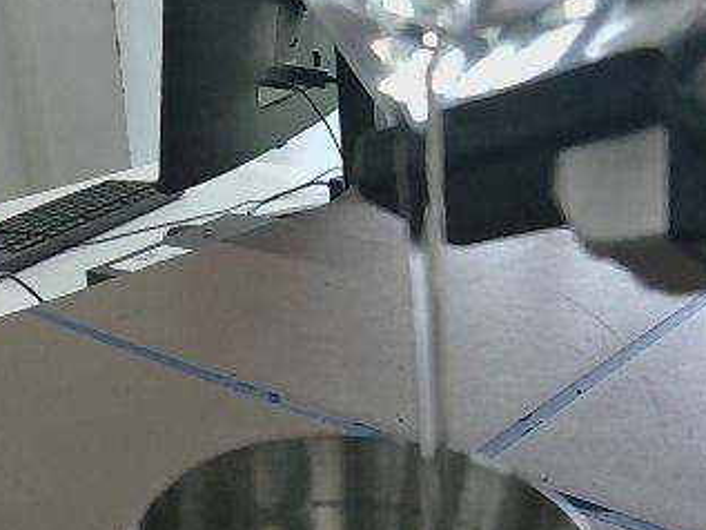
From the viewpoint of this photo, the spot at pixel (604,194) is 0.150 meters away.
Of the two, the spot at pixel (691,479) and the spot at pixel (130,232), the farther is the spot at pixel (130,232).
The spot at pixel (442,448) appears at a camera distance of 0.244 meters.
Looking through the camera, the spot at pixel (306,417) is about 0.589 meters away.
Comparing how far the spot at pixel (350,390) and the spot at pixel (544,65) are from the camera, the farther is the spot at pixel (350,390).
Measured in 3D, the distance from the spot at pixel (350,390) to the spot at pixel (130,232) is 0.771 meters.
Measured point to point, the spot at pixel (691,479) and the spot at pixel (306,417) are 0.204 meters apart.
